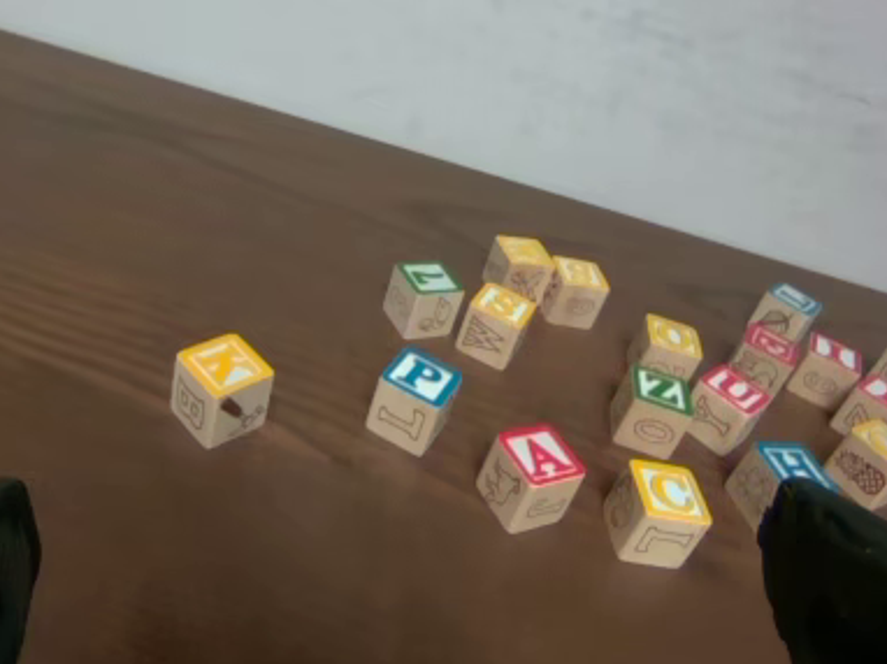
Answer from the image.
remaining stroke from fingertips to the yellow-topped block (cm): 15.8
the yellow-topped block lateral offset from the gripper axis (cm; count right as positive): +11.0
